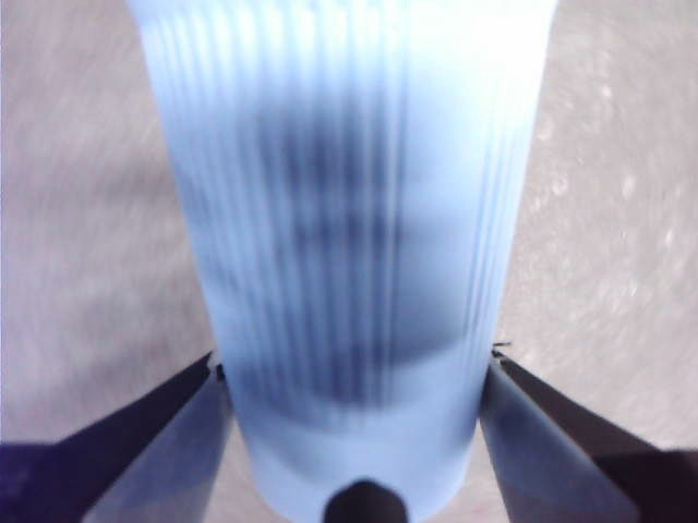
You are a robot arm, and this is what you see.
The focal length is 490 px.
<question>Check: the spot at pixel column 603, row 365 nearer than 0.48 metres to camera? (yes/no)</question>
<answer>yes</answer>
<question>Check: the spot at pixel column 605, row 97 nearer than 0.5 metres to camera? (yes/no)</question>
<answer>yes</answer>
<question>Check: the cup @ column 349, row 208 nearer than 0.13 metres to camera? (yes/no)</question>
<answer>yes</answer>
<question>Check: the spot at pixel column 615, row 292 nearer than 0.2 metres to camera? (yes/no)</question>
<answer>no</answer>
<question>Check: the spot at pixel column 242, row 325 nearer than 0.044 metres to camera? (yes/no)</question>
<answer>no</answer>
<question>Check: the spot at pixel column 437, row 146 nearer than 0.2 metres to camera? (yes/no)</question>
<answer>yes</answer>
